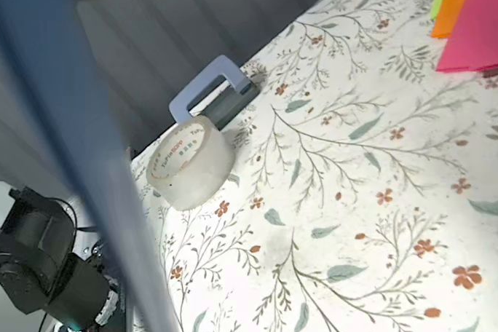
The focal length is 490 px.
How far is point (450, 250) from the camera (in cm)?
31.3
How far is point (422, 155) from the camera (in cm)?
37.6
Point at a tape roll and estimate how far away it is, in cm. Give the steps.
Position in the image: (193, 156)
Edge pixels: (160, 193), (220, 133)
Apparent size = √((220 - 160)² + (193 - 133)²) = 85 px
Physical size ≈ 9.0 cm
Distance = focal length × physical size / apparent size = 490 × 9.0 / 85 = 51.9 cm
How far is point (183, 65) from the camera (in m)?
0.746
